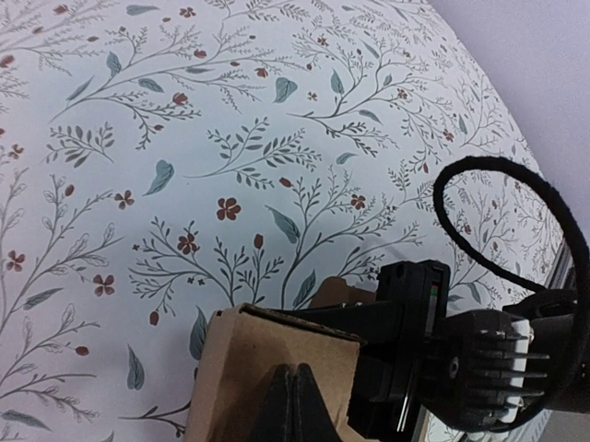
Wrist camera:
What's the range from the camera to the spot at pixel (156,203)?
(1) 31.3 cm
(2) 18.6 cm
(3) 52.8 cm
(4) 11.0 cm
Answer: 2
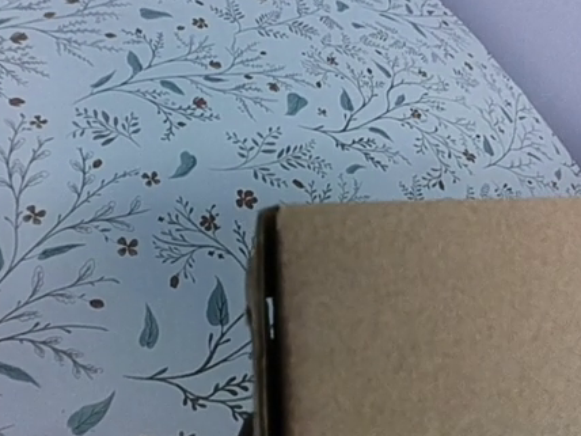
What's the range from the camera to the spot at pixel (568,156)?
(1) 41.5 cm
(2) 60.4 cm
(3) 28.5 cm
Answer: 2
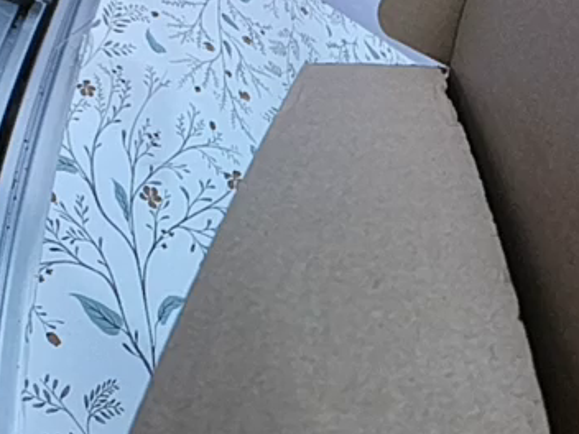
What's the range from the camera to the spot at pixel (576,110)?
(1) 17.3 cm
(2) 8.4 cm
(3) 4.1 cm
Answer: 2
